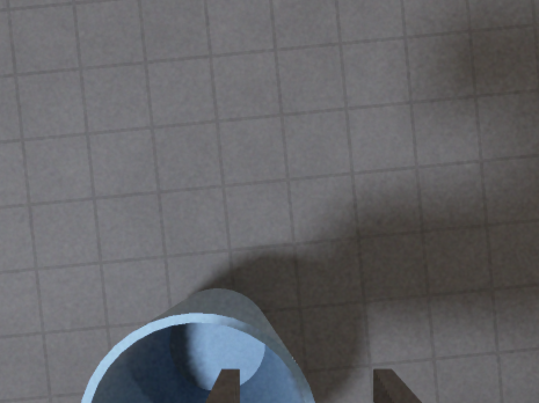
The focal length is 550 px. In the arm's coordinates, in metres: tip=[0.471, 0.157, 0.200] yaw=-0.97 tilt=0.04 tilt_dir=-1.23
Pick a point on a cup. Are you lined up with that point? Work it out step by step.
Cup: at (191, 372)
Spot straight below the gripper: (282, 298)
Error right in the picture: about -0.047 m
Error up in the picture: about -0.036 m
Picture right, in the arm's axes = (cos(yaw), sin(yaw)) = (cos(-0.97), sin(-0.97)) = (0.565, -0.825)
Picture up, in the arm's axes = (-sin(yaw), cos(yaw)) = (0.825, 0.565)
Move = error right * picture right + error up * picture up = -0.047 * (0.565, -0.825) + (-0.036) * (0.825, 0.565) = (-0.056, 0.018) m
Target = tip + move = (0.471, 0.157) + (-0.056, 0.018) = (0.415, 0.175) m
Length of the move = sqrt((-0.056)^2 + 0.018^2) = 0.059 m
Lined up (within 0.02 m)? 0.059 >= 0.02, so no
